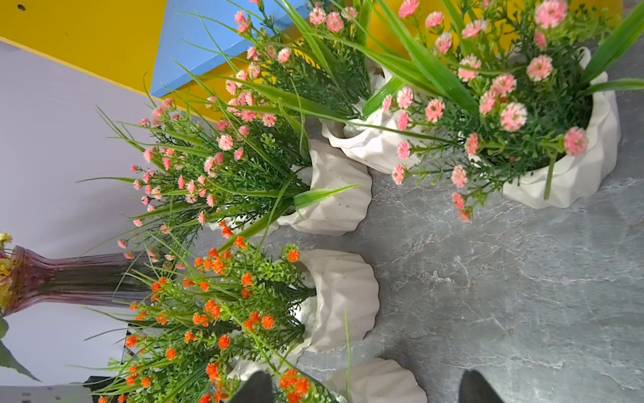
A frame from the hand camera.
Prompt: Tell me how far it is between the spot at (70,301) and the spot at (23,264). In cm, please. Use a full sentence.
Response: Going straight from the spot at (70,301) to the spot at (23,264) covers 8.4 cm.

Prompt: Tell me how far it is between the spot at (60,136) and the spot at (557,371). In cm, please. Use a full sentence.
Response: Going straight from the spot at (60,136) to the spot at (557,371) covers 84.5 cm.

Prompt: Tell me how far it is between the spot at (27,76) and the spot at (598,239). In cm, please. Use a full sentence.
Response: Going straight from the spot at (27,76) to the spot at (598,239) covers 87.5 cm.

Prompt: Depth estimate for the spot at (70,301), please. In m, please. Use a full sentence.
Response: From the viewpoint of this photo, the spot at (70,301) is 0.577 m away.

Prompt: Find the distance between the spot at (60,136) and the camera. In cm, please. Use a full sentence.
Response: From where the picture was taken, the spot at (60,136) is about 69.3 cm away.

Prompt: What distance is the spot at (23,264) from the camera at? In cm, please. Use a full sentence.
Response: From the lens, the spot at (23,264) is about 53.1 cm away.

